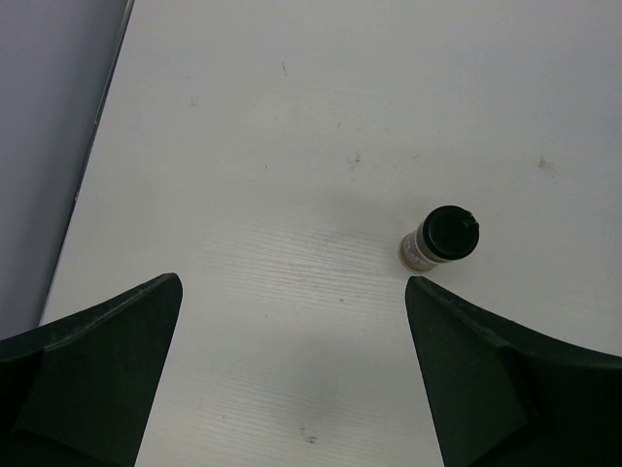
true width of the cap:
4.0 cm
